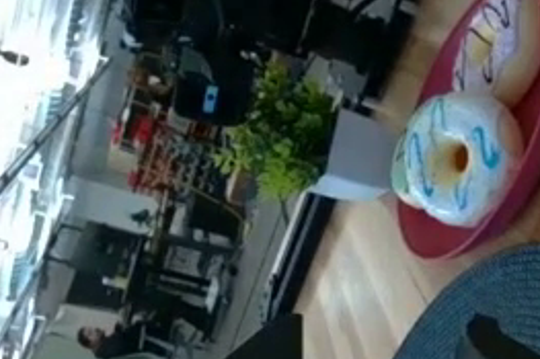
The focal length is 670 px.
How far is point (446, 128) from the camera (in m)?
0.403
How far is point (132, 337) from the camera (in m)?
4.543
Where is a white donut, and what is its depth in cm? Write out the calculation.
Position in the image: (463, 134)
Edge pixels: (463, 95), (463, 224)
Apparent size = 224 - 95 = 129 px
Real size ~ 7.7 cm
Depth = focal length * real size / apparent size = 670 * 7.7 / 129 = 40.0 cm
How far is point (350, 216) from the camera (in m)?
0.726
